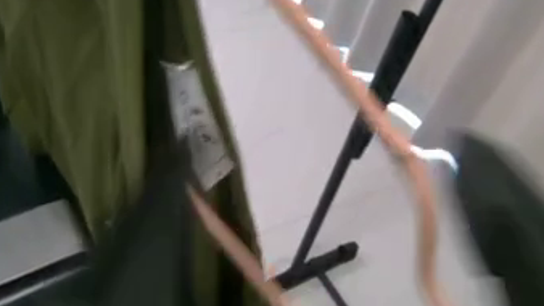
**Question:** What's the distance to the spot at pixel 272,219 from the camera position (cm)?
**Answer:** Depth: 135.0 cm.

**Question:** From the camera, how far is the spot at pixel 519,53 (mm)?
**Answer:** Approximately 1335 mm.

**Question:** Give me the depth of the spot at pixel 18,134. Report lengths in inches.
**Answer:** It's about 16.3 in away.

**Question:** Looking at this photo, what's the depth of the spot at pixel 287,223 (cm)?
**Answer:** That's 135.1 cm.

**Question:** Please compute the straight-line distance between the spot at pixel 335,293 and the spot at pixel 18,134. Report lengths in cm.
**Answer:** About 96.0 cm apart.

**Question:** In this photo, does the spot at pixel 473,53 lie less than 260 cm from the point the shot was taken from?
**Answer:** yes

